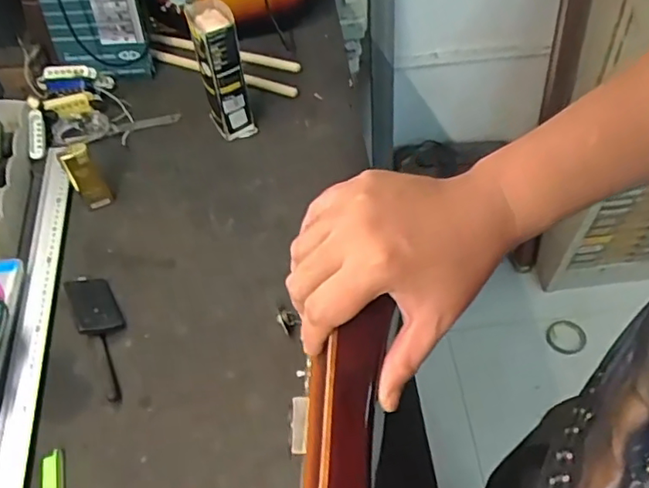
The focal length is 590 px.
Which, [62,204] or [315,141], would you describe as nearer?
[62,204]

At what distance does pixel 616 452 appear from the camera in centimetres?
29.5

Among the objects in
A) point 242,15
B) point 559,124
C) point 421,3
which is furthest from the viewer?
point 421,3

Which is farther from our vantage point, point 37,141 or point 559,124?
point 37,141

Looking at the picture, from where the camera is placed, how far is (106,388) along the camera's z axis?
666 millimetres

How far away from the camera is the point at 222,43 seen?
0.76 meters

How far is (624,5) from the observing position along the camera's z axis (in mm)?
1069

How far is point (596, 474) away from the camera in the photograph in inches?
12.19

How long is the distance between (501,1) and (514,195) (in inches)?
40.07

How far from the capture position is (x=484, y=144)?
1520mm

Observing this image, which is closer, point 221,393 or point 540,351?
point 221,393

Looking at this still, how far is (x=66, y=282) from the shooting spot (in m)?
0.73

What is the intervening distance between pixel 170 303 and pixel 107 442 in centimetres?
17.4

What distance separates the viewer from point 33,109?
2.845 ft

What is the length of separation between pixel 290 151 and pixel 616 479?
2.219ft

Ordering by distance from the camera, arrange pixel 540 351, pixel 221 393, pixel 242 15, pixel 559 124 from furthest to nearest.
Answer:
pixel 540 351, pixel 242 15, pixel 221 393, pixel 559 124

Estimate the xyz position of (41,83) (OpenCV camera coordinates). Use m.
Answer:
(-0.439, -0.249, 0.908)

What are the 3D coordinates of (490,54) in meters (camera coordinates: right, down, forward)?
(0.375, -0.428, 1.330)

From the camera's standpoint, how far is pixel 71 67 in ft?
2.90

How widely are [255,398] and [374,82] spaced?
880mm

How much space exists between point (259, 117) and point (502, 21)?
0.68m

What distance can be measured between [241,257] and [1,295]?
11.35 inches

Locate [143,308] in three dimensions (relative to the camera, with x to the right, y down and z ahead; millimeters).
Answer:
(-224, 80, 728)
